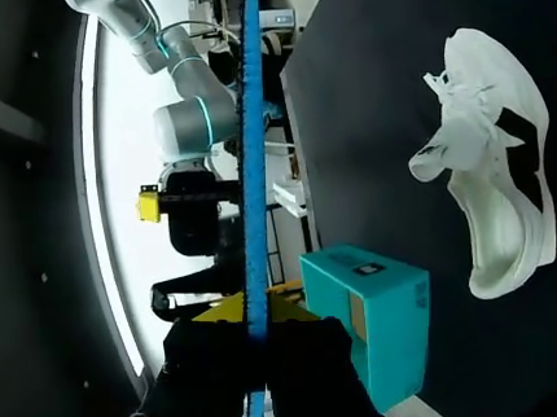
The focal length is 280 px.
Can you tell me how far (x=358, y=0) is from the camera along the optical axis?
1.366 feet

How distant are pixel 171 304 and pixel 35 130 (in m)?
2.386

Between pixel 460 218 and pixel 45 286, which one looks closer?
pixel 460 218

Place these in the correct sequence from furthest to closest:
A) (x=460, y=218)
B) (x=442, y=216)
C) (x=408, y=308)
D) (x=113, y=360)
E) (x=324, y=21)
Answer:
(x=113, y=360) > (x=324, y=21) > (x=408, y=308) > (x=442, y=216) > (x=460, y=218)

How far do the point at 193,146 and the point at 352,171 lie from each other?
38.8 cm

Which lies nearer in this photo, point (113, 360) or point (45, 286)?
point (45, 286)

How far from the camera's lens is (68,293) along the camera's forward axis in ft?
8.054

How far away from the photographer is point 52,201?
2392 mm

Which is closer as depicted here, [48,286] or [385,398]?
[385,398]

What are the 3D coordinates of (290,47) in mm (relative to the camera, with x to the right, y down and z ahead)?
(141, -1559, 2333)

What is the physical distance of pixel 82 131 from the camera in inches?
97.05

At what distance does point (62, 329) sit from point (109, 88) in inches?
122.50

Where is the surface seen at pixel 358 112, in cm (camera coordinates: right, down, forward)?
(17.7, -20.7, 55.5)

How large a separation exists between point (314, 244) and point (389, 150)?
2.013 ft

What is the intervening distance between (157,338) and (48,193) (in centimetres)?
228.3

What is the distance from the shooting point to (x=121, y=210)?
2.894 meters

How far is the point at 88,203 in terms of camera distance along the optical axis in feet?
8.123

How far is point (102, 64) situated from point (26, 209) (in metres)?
2.125

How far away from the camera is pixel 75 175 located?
8.043 ft

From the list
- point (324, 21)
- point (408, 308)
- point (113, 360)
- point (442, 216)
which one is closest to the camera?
point (442, 216)

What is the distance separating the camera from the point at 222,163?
303.1 centimetres

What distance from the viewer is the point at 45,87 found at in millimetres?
2249

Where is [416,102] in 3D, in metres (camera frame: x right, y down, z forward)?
(0.225, -0.164, 0.377)
